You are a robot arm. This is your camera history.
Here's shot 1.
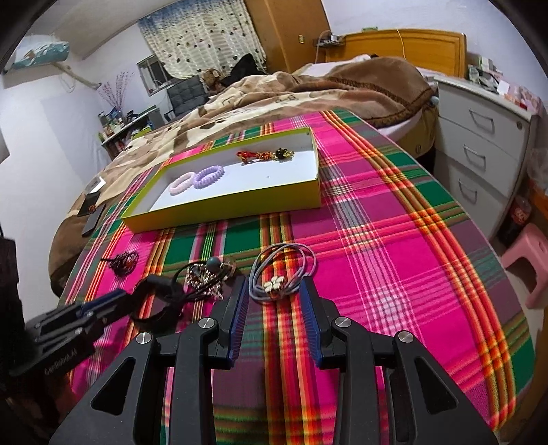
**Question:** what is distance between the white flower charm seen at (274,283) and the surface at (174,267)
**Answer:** I'd say 12.1cm.

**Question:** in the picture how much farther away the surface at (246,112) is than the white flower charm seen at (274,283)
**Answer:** Close to 65.7cm.

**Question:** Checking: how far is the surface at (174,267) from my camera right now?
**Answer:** 20.3cm.

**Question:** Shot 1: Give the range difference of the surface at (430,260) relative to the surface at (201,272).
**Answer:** Approximately -4.5cm.

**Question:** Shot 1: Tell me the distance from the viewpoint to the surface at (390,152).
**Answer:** About 24.7cm from the camera.

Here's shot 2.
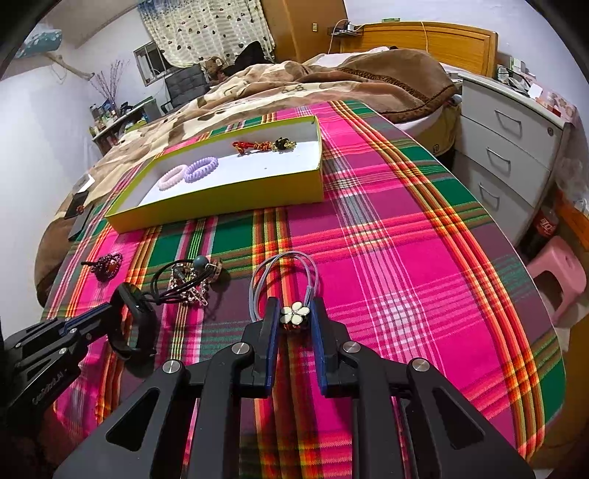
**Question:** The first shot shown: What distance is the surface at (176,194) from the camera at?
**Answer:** The camera is 31.7cm from the surface at (176,194).

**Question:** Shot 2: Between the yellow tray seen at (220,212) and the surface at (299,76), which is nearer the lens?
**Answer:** The yellow tray seen at (220,212), by the look of it.

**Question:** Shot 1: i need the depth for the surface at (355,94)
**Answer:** The depth is 66.0cm.

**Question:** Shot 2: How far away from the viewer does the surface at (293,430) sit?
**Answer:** Around 8.7cm.

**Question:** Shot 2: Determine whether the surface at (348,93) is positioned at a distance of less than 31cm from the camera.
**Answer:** Nope

